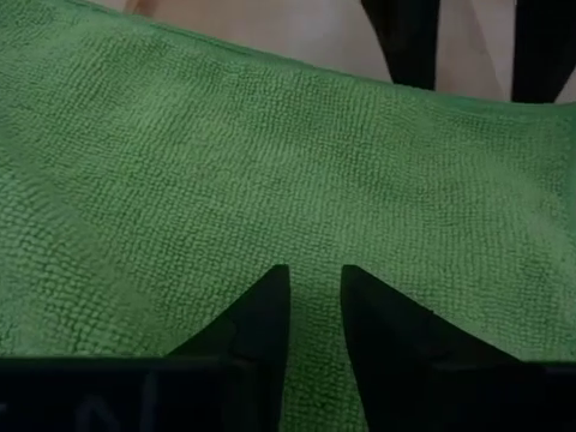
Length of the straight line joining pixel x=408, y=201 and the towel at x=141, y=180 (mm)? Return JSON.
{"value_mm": 87}

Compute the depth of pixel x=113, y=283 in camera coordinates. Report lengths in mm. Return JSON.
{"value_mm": 103}

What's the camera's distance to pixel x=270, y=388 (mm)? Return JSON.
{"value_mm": 66}

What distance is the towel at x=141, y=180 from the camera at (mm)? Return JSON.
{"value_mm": 121}

